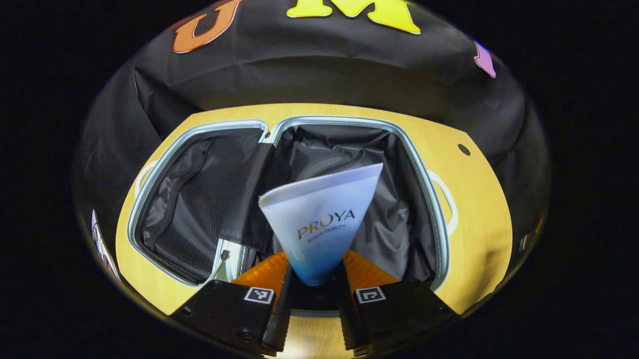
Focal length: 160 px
| depth at point (x=442, y=108) | 0.337 m |
| estimated depth of point (x=335, y=154) | 0.270 m |
| d(point (x=242, y=128), point (x=391, y=282)) | 0.308 m |
| closest between point (x=391, y=282) and point (x=257, y=184) | point (x=391, y=282) |
| point (x=242, y=128) range from camera | 0.245 m |
| foreground pick, point (x=297, y=68) vs point (x=411, y=183) | point (x=411, y=183) |
| point (x=257, y=184) / point (x=442, y=108) distance | 0.563 m |
